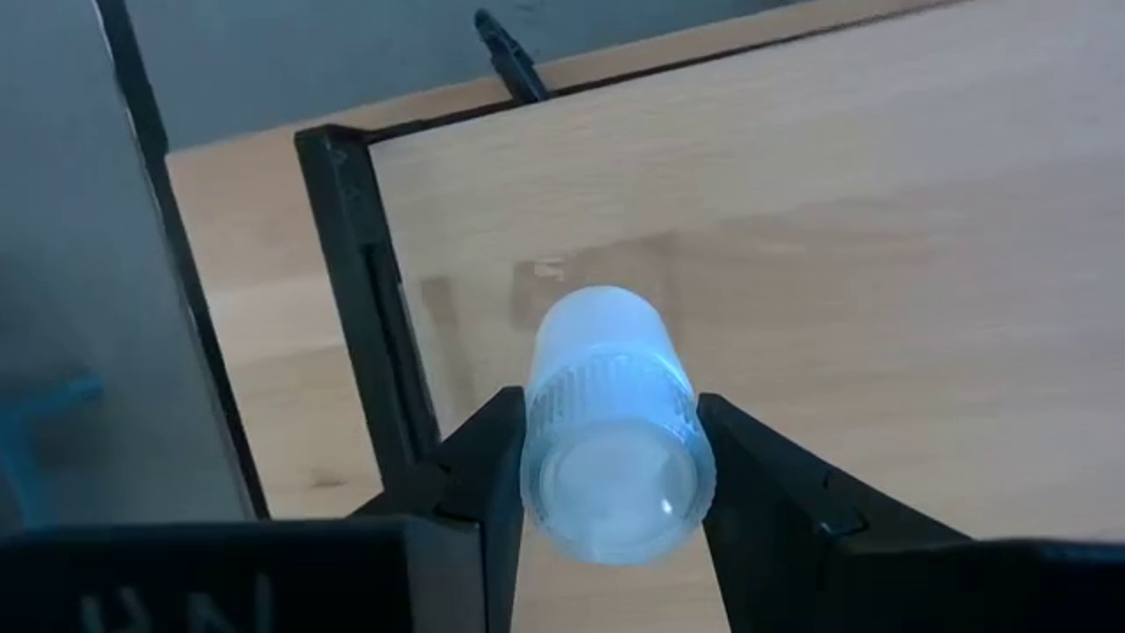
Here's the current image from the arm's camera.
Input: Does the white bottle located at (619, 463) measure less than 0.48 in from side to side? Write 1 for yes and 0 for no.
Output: 0
